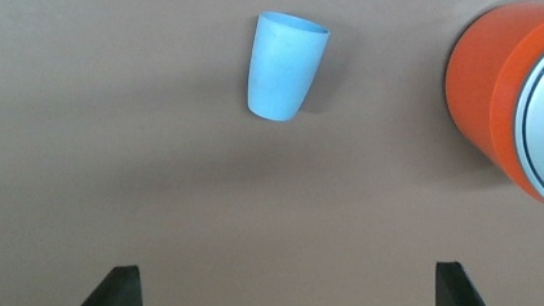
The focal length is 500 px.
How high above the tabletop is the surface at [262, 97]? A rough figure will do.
approx. 5 centimeters

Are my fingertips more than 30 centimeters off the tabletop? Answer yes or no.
yes

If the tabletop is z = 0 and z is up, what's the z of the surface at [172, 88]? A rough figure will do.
approx. 0 centimeters

